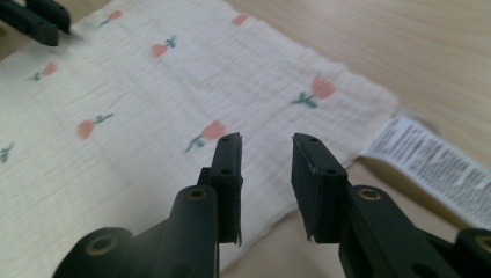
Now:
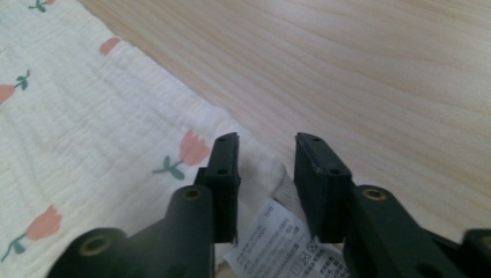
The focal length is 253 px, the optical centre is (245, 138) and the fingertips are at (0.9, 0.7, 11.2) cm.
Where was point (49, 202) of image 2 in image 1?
[213, 118]
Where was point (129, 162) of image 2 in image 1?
[270, 96]
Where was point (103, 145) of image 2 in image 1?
[247, 84]
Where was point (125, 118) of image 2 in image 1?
[261, 68]
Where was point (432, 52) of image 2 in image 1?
out of view
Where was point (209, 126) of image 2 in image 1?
[332, 74]
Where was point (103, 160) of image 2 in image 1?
[248, 95]
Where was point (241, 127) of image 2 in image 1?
[359, 75]
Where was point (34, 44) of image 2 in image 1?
[174, 18]
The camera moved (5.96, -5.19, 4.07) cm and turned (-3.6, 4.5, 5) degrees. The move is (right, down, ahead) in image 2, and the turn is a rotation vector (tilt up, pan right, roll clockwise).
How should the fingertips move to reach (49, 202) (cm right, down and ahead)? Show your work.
In image 1: (213, 118)
Lens distortion: small
Without the rotation = (213, 118) rotated by (3.6, -4.5, -5) degrees = (190, 105)
Parallax in x = 190 - 49 = 141 px
Pixels from centre = 190 - 245 = -55 px
Depth = (focal length * move right - pixels from centre * move ahead) / parallax = (253 * 5.96 - (-55) * 4.07) / 141 = (1507.88 - (-223.85)) / 141 = 1731.73 / 141 = 12.3 cm
Right of the camera = (x - centre x) * depth / focal length = (49 - 245) * 12.3 / 253 = -9.5 cm
Down from the camera = (y - centre y) * depth / focal length = (202 - 138) * 12.3 / 253 = 3.1 cm
Offset = (right, down, depth) - fingertips = (-9.5, 3.1, 12.3) - (0.9, 0.7, 11.2) = (-10.4, 2.4, 1.1) cm
Between the fingers? no
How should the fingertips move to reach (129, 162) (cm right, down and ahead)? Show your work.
In image 1: (270, 96)
Lens distortion: small
Without the rotation = (270, 96) rotated by (3.6, -4.5, -5) degrees = (246, 79)
Parallax in x = 246 - 129 = 117 px
Pixels from centre = 246 - 245 = 1 px
Depth = (focal length * move right - pixels from centre * move ahead) / parallax = (253 * 5.96 - 1 * 4.07) / 117 = (1507.88 - 4.07) / 117 = 1503.81 / 117 = 12.9 cm
Right of the camera = (x - centre x) * depth / focal length = (129 - 245) * 12.9 / 253 = -5.9 cm
Down from the camera = (y - centre y) * depth / focal length = (162 - 138) * 12.9 / 253 = 1.2 cm
Offset = (right, down, depth) - fingertips = (-5.9, 1.2, 12.9) - (0.9, 0.7, 11.2) = (-6.8, 0.5, 1.7) cm
Between the fingers? no
